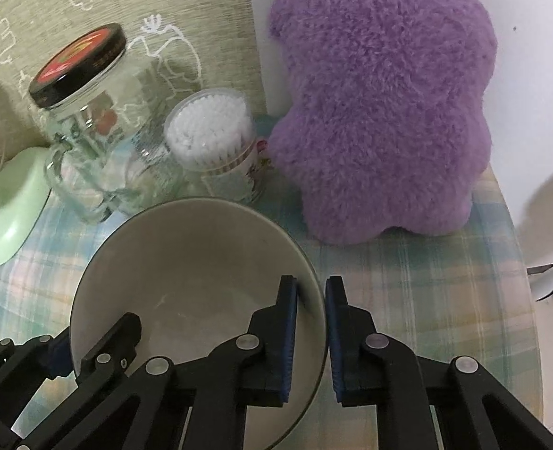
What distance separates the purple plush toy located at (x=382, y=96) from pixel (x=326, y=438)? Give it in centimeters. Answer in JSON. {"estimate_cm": 19.0}
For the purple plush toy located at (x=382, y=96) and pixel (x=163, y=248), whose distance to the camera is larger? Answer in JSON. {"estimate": "pixel (x=163, y=248)"}
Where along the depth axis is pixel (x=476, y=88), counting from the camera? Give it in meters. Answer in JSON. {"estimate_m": 0.111}
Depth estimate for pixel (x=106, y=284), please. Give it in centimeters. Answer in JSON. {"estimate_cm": 13.6}
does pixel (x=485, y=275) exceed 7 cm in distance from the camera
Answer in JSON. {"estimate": true}
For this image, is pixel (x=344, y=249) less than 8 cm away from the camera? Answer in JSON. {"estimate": false}
